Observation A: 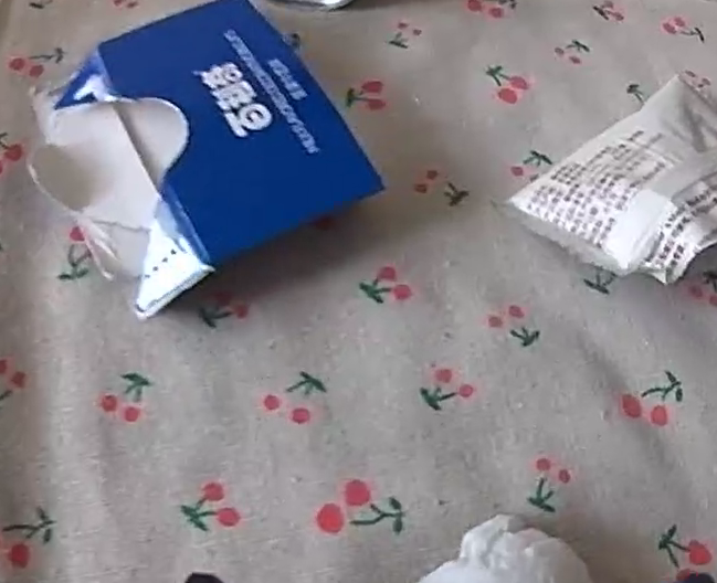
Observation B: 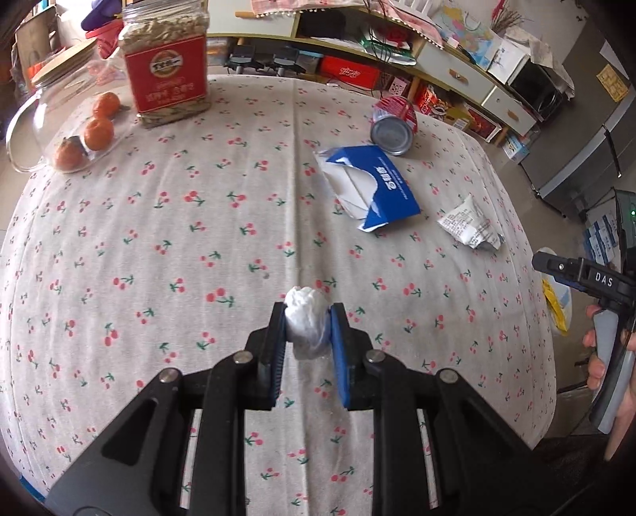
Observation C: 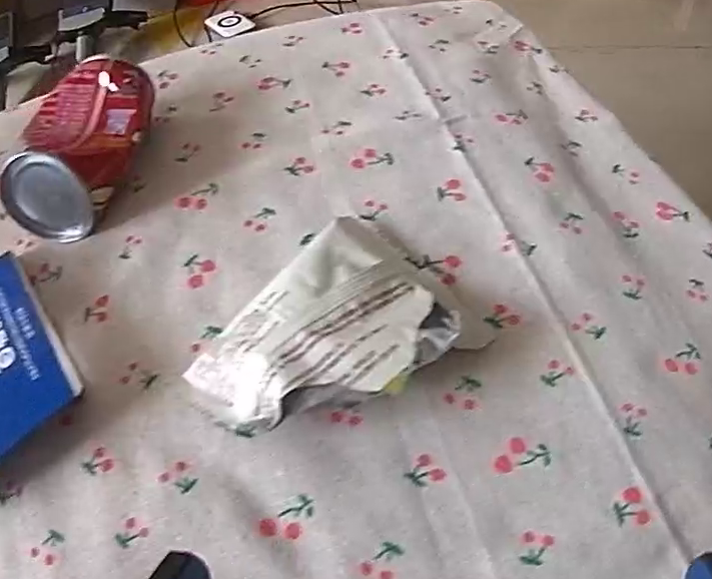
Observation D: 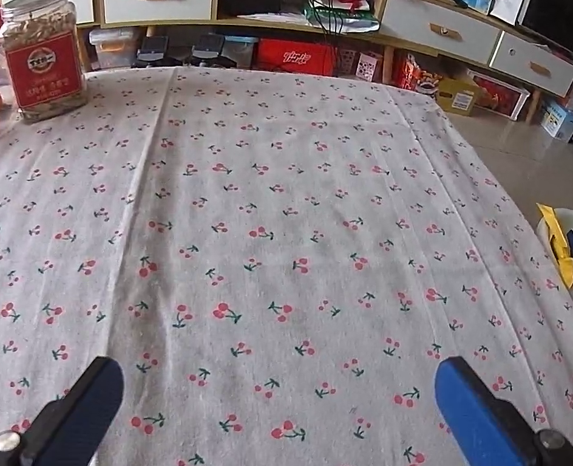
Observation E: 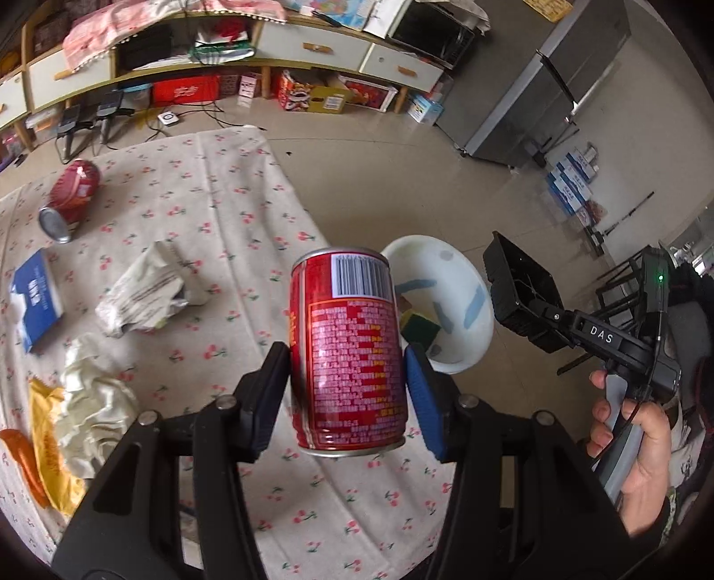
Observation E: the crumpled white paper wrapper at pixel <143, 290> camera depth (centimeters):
17.5
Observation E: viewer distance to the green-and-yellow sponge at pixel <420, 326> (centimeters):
43.6
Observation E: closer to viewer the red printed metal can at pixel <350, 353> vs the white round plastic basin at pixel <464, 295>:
red printed metal can
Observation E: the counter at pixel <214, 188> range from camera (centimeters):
26.9
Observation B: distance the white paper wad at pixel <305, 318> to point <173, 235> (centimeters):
12.5
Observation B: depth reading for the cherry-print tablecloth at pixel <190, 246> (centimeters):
16.8
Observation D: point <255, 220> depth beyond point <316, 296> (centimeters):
4.2
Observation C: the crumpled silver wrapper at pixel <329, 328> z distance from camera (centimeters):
20.2
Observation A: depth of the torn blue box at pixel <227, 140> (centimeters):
16.5
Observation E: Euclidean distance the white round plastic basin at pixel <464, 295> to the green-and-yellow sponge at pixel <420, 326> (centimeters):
9.0
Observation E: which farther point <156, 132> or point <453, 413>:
point <156, 132>
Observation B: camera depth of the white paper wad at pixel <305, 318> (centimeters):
10.9
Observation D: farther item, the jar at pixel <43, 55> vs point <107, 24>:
point <107, 24>
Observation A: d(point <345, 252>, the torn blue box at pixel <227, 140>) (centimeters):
4.2
